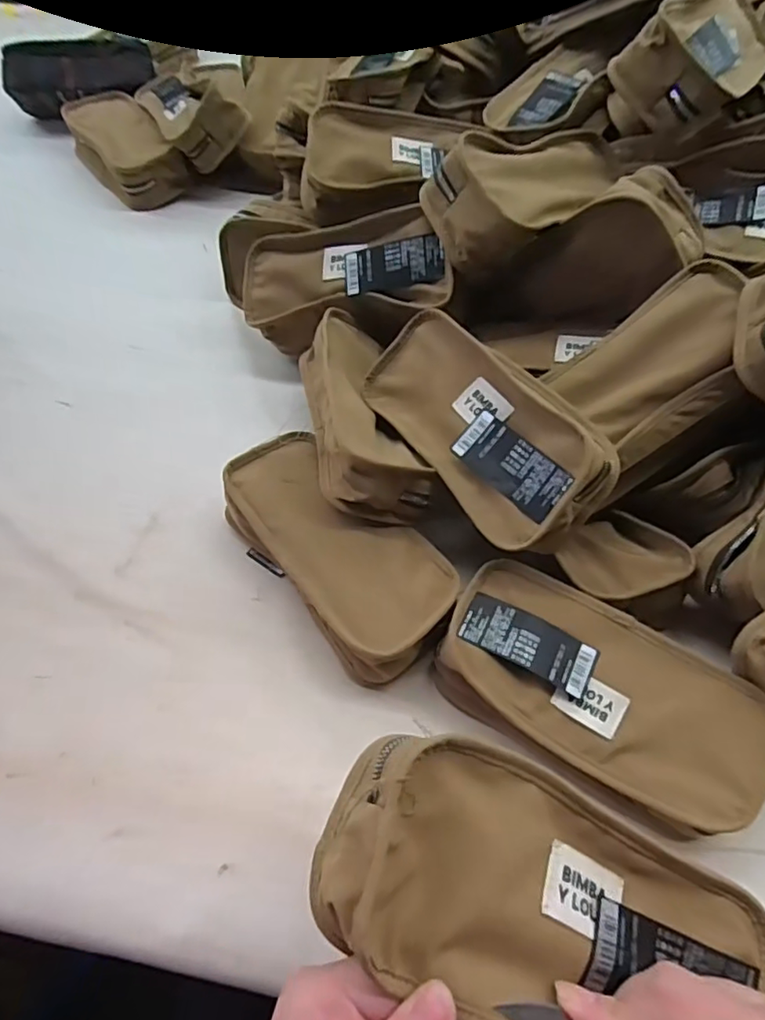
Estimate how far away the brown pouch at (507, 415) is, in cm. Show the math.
Edges: (387, 348), (584, 521)
Actual size ~ 18.3 cm
Size in pixels = sqrt((584 - 387)**2 + (521 - 348)**2) = 262 px
Focal length ~ 580 px
Depth = focal length * actual size / size in pixels = 580 * 18.3 / 262 = 40.5 cm
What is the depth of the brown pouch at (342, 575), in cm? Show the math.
Edges: (256, 446), (421, 655)
Actual size ~ 19.0 cm
Size in pixels = sqrt((421 - 256)**2 + (655 - 446)**2) = 266 px
Depth = focal length * actual size / size in pixels = 580 * 19.0 / 266 = 41.4 cm
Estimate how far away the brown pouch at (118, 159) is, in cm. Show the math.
Edges: (81, 99), (169, 204)
Actual size ~ 16.7 cm
Size in pixels = sqrt((169 - 81)**2 + (204 - 99)**2) = 137 px
Depth = focal length * actual size / size in pixels = 580 * 16.7 / 137 = 70.7 cm
